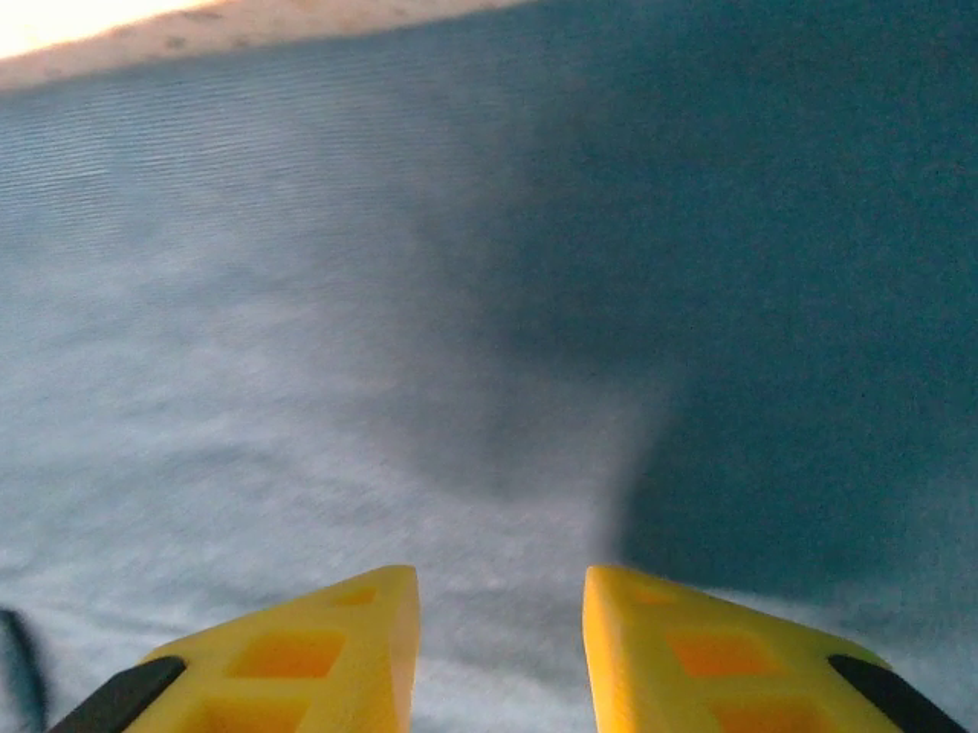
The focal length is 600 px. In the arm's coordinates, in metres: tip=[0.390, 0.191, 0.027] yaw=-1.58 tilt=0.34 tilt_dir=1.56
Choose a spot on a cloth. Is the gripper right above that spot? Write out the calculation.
Cloth: at (500, 301)
Where the gripper would land: (529, 530)
Offset right in the picture ≈ -0.004 m
Offset up in the picture ≈ 0.042 m
Picture right, in the arm's axes = (cos(yaw), sin(yaw)) = (cos(-1.58), sin(-1.58)) = (-0.009, -1.000)
Picture up, in the arm's axes = (-sin(yaw), cos(yaw)) = (1.000, -0.009)
Move = offset right × picture right + offset up × picture up = -0.004 × (-0.009, -1.000) + 0.042 × (1.000, -0.009) = (0.042, 0.004) m
New position = tip + move = (0.390, 0.191) + (0.042, 0.004) = (0.432, 0.195) m
Distance to move = √(0.042² + 0.004²) = 0.042 m
Lined up (within 0.02 m)? 0.042 ≥ 0.02, so no
